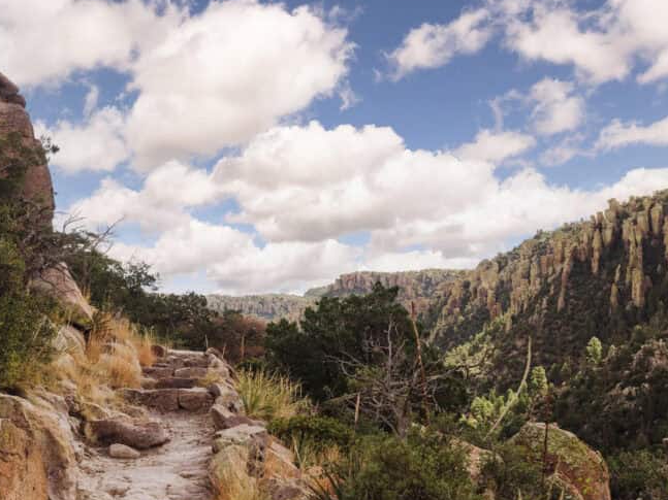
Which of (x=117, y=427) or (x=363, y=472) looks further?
(x=117, y=427)

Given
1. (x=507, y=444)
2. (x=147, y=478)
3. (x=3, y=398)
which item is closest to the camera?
(x=3, y=398)

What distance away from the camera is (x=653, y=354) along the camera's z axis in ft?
194

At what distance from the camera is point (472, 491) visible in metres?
5.17

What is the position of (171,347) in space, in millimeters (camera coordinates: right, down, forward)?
(-5925, 3589, 19880)

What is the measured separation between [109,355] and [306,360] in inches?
270

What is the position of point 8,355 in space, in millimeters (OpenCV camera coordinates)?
(-3378, 1096, 5616)

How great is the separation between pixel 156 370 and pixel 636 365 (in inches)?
2305

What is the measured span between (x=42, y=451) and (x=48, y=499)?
461mm

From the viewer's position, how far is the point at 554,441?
13.4 metres

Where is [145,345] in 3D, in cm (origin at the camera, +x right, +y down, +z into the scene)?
(-514, 262, 1480)

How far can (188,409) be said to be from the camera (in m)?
11.2

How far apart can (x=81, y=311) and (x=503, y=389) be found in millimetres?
67476

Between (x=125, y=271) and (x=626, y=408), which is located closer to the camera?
(x=125, y=271)

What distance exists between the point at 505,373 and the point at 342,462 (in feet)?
227

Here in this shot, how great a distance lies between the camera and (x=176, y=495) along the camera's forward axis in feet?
23.0

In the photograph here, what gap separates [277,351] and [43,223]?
7.85 m

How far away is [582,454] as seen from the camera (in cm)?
1337

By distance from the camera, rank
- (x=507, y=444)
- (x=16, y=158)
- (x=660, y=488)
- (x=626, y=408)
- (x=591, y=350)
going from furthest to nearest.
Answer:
(x=591, y=350) → (x=626, y=408) → (x=16, y=158) → (x=660, y=488) → (x=507, y=444)

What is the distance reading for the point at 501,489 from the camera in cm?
806

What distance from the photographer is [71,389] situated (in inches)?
339

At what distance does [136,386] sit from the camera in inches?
463
